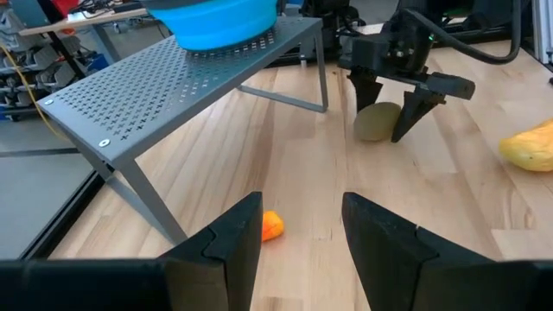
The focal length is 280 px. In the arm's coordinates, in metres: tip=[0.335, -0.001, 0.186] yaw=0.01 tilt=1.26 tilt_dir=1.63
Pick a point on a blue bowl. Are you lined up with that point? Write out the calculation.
Blue bowl: at (212, 24)
Going straight down, the gripper lands: below the image
Gap right in the image ≈ -0.082 m
Gap up in the image ≈ 0.267 m
Image right, in the arm's axes = (cos(yaw), sin(yaw)) = (cos(0.01), sin(0.01)) = (1.000, 0.010)
Image up, in the arm's axes = (-sin(yaw), cos(yaw)) = (-0.010, 1.000)
Move = gap right × image right + gap up × image up = -0.082 × (1.000, 0.010) + 0.267 × (-0.010, 1.000) = (-0.085, 0.266) m
New position = tip + move = (0.335, -0.001) + (-0.085, 0.266) = (0.250, 0.265) m
Distance to move = √((-0.085)² + 0.266²) = 0.279 m
Lined up (within 0.02 m)? 0.279 ≥ 0.02, so no
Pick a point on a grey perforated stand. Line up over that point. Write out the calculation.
Grey perforated stand: at (123, 108)
Going straight down, the gripper lands: below the image
Gap right in the image ≈ -0.180 m
Gap up in the image ≈ 0.189 m
Image right, in the arm's axes = (cos(yaw), sin(yaw)) = (cos(0.01), sin(0.01)) = (1.000, 0.010)
Image up, in the arm's axes = (-sin(yaw), cos(yaw)) = (-0.010, 1.000)
Move = gap right × image right + gap up × image up = -0.180 × (1.000, 0.010) + 0.189 × (-0.010, 1.000) = (-0.182, 0.187) m
New position = tip + move = (0.335, -0.001) + (-0.182, 0.187) = (0.153, 0.186) m
Distance to move = √((-0.182)² + 0.187²) = 0.261 m
Lined up before the move (within 0.02 m)? 0.261 ≥ 0.02, so no
